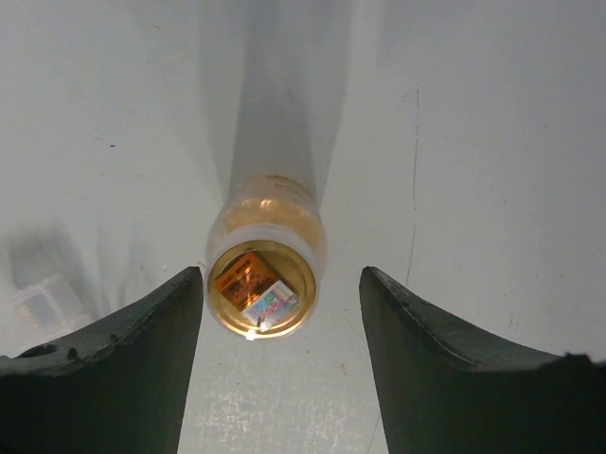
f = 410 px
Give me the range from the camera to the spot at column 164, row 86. approximately 8.1in
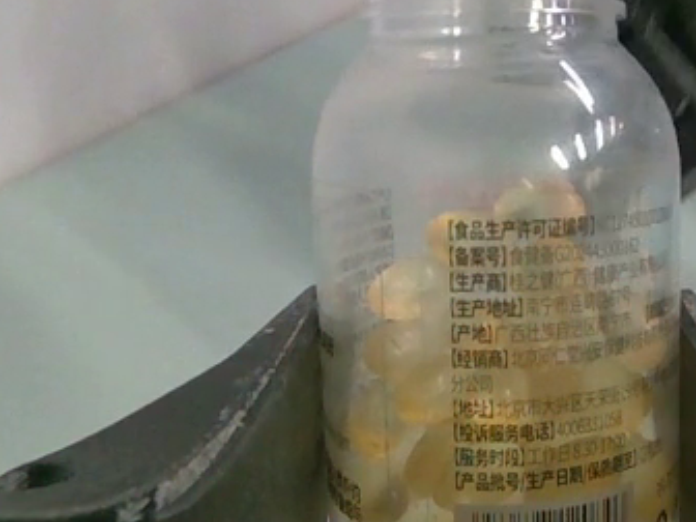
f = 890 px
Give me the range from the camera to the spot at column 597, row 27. approximately 4.3in
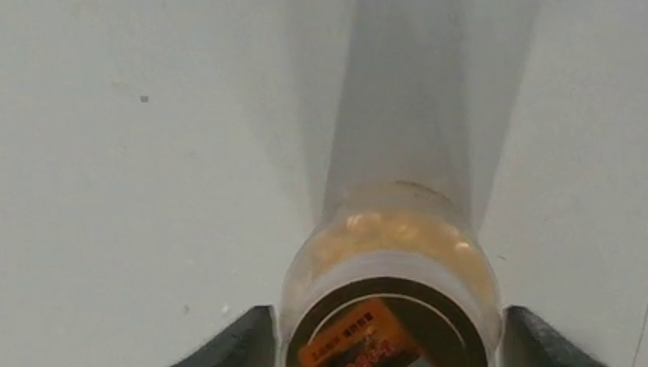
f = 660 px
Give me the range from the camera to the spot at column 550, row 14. approximately 7.4in
